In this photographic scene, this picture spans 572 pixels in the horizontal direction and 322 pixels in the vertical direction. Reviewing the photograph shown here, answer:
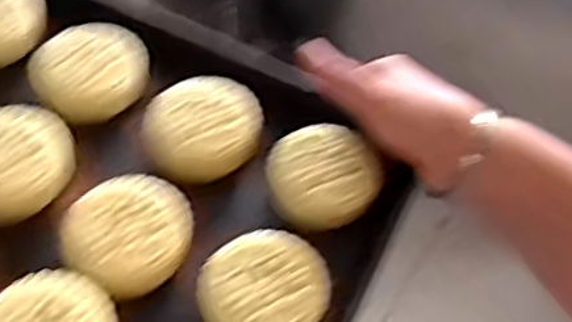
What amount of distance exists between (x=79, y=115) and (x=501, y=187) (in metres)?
0.291

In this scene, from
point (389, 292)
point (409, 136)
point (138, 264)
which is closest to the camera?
point (138, 264)

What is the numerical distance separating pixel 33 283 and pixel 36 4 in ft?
0.769

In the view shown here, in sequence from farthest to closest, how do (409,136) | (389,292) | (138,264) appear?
(389,292) → (409,136) → (138,264)

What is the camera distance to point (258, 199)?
1.646ft

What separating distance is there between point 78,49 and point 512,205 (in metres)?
0.321

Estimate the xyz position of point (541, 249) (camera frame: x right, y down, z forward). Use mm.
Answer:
(158, 55, 453)

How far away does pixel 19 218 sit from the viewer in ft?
1.494

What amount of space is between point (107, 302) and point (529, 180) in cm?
26.1

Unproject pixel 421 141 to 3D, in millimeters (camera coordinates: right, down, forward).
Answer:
(87, -13, 469)

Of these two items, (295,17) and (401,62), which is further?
(295,17)

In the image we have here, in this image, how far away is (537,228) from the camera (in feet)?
1.478

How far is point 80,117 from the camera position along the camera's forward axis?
51.9 cm

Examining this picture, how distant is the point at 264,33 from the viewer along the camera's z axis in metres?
2.067

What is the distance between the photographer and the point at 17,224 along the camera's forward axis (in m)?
0.456

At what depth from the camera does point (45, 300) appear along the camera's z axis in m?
0.405

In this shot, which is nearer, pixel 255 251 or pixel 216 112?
pixel 255 251

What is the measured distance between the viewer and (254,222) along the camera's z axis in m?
0.497

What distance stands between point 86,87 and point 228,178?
121 mm

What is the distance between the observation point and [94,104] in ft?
1.696

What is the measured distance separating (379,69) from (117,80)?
0.609 feet

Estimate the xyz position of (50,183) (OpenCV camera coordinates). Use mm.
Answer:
(-151, 14, 466)

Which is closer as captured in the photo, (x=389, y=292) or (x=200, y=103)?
(x=200, y=103)
